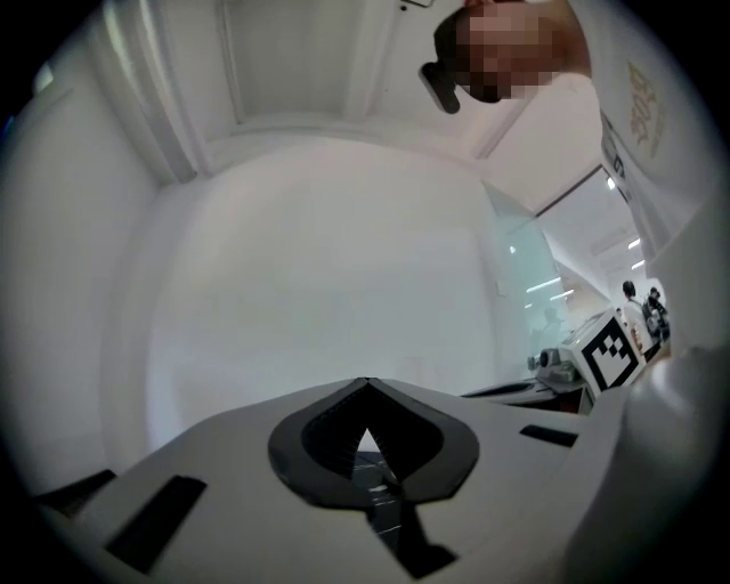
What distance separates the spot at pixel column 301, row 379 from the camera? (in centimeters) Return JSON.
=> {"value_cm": 55.2}
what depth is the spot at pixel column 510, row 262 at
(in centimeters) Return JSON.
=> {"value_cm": 95.3}
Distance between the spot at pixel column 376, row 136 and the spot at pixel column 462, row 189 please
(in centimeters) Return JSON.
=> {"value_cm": 99.3}
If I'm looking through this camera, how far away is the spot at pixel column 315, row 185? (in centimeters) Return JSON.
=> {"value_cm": 81.6}
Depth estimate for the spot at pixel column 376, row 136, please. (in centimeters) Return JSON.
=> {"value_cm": 131.7}
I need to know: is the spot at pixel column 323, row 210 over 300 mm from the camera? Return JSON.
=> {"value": true}
